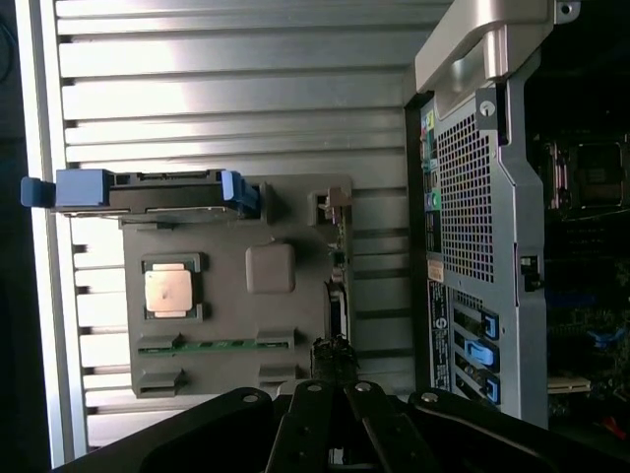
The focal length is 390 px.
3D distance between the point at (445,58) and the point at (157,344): 33 centimetres.
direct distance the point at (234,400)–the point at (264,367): 29 centimetres.
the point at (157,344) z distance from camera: 35 centimetres.
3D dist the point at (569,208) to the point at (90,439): 52 centimetres.
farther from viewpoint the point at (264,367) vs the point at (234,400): The point at (264,367).
